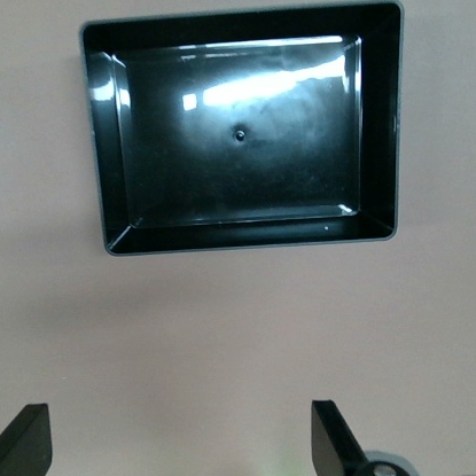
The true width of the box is 33.0 centimeters.
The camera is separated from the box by 50.8 centimeters.
